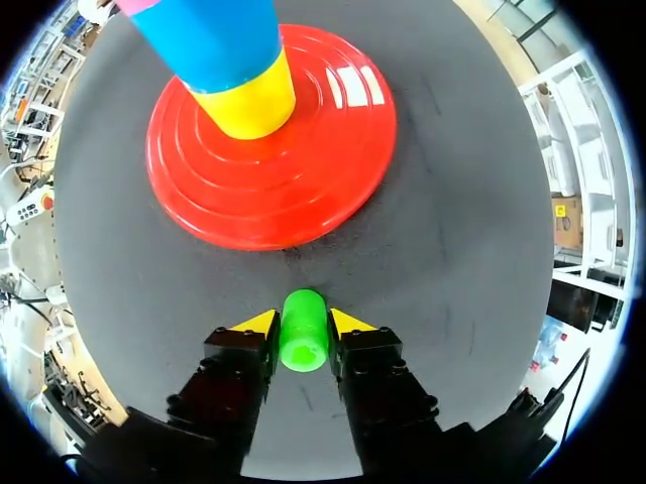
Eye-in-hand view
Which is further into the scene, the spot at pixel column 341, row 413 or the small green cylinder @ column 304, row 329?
The spot at pixel column 341, row 413
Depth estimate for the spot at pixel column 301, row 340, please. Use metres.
0.08 metres
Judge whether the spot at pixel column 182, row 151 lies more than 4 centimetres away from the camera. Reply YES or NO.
YES
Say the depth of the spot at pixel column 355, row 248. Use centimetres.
13 centimetres
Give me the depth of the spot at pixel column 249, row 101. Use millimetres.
77 millimetres
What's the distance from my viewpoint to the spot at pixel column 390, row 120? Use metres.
0.10 metres
